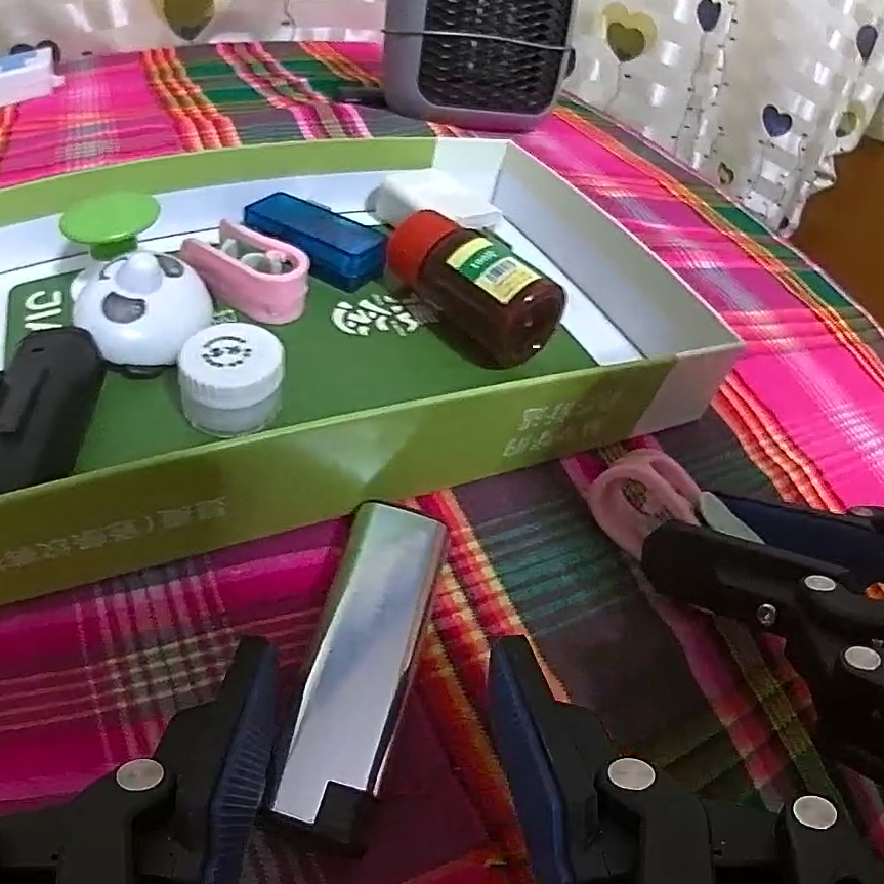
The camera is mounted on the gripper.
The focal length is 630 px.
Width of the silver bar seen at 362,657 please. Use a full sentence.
The silver bar seen at 362,657 is approximately 2.0 cm in width.
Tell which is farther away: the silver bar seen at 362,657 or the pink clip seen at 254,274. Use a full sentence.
In terms of distance to the camera, between the silver bar seen at 362,657 and the pink clip seen at 254,274 the larger belongs to the pink clip.
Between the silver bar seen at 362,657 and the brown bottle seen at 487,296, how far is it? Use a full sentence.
A string stretched from the brown bottle seen at 487,296 to the silver bar seen at 362,657 would measure 10.8 cm.
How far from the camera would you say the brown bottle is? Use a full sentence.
Relative to the camera, the brown bottle sits at a depth of 17.4 cm.
